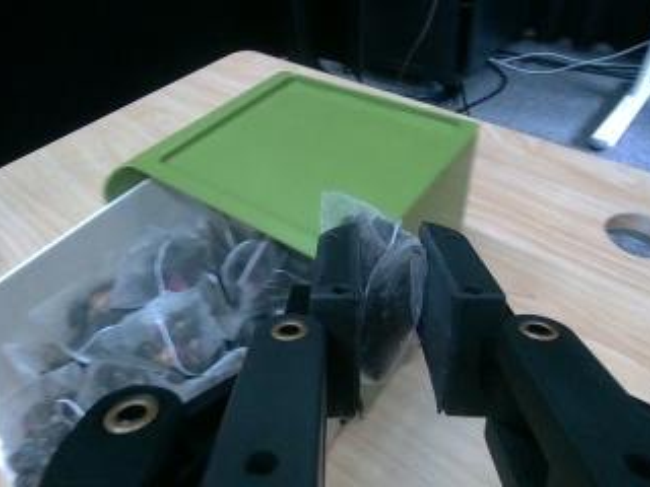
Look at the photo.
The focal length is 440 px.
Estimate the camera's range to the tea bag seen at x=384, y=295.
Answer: The tea bag seen at x=384, y=295 is at a depth of 3.8 inches.
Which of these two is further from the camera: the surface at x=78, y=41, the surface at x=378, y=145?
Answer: When the surface at x=78, y=41 and the surface at x=378, y=145 are compared by camera distance, the farther is the surface at x=78, y=41.
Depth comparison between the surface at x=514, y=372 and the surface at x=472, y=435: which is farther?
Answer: Depth comparison of the surface at x=514, y=372 and the surface at x=472, y=435: the farther is the surface at x=472, y=435.
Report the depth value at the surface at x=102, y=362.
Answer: Seen from the camera, the surface at x=102, y=362 lies at a depth of 7.5 inches.
